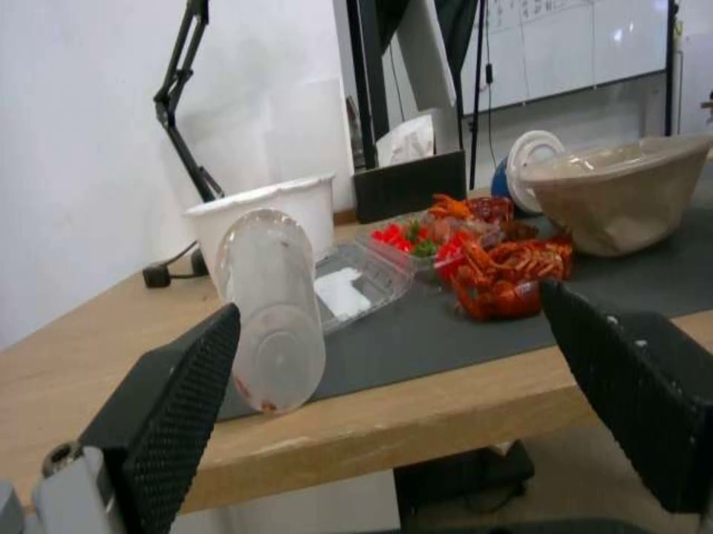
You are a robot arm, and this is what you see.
### For the spot at (x=512, y=399) and the spot at (x=391, y=180), whose distance to the camera is larger?
the spot at (x=391, y=180)

### Tell me the distance from the viewpoint to the spot at (x=589, y=123).
295.3 centimeters

### depth from camera for the spot at (x=637, y=372)
7.8 centimeters

### From the camera, how far is the spot at (x=676, y=202)?
31.2 centimeters

### distance camera the spot at (x=406, y=406)
21.3 centimeters

### what is distance of the spot at (x=235, y=422) to the camera
23.1 centimeters

### how far is the spot at (x=637, y=372) from the spot at (x=512, y=399) in real life
13.0 centimeters

### Work out how far the spot at (x=406, y=406) is from the spot at (x=589, y=123).
345.2 centimeters

